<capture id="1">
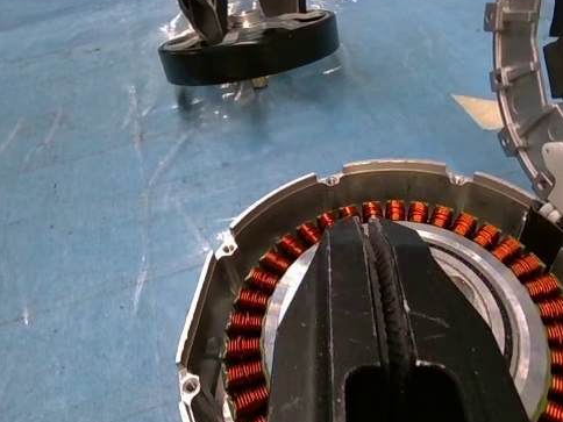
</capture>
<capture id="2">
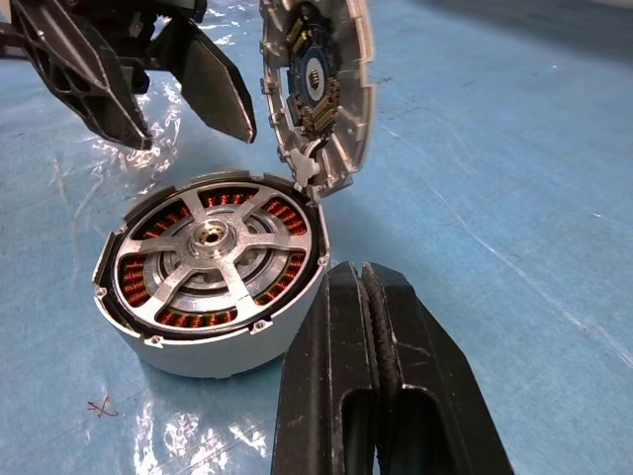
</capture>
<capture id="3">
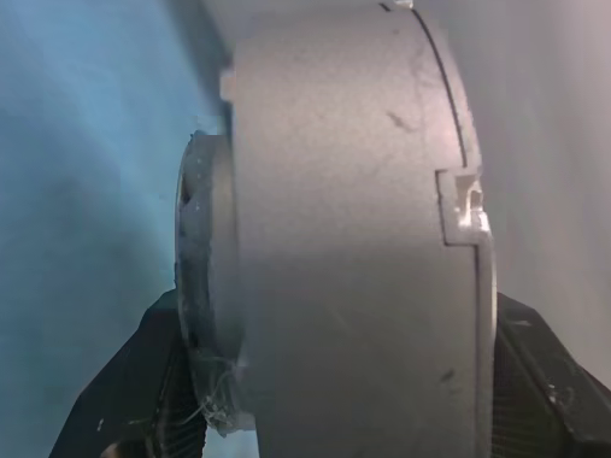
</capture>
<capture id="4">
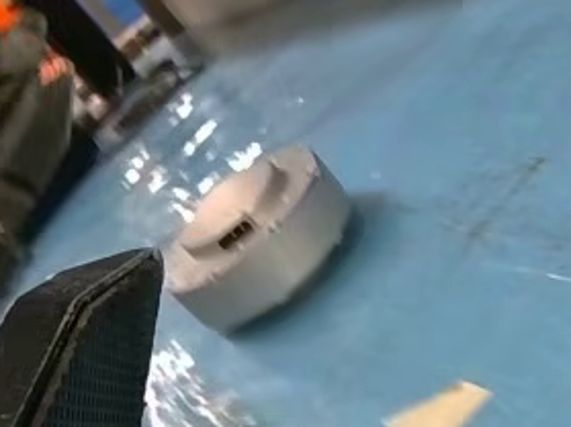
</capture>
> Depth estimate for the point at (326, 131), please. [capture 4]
53.6 centimeters
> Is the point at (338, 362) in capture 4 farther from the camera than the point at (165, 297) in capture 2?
Yes
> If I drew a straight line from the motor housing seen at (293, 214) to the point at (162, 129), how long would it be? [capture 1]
10.7 centimeters
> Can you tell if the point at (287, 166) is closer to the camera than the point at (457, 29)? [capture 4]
Yes
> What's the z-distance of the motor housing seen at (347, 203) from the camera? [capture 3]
6.2 centimeters
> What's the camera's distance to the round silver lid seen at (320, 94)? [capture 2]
15.2 centimeters
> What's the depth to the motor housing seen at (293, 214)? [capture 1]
13.1 centimeters
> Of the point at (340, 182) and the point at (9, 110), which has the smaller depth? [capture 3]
The point at (340, 182)
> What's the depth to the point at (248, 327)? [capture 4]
39.7 centimeters
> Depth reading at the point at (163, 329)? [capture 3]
7.7 centimeters
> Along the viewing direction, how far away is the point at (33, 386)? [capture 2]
15.5 centimeters
